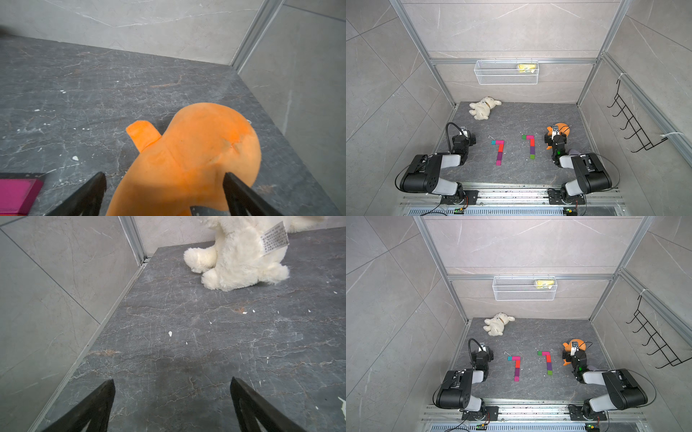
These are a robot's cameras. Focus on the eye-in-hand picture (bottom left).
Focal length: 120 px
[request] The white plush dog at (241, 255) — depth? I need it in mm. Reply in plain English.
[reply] The white plush dog at (241, 255) has a depth from the camera of 179 millimetres.
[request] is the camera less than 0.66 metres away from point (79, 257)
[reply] Yes.
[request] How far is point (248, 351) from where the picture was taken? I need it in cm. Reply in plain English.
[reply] Seen from the camera, point (248, 351) lies at a depth of 16.3 centimetres.
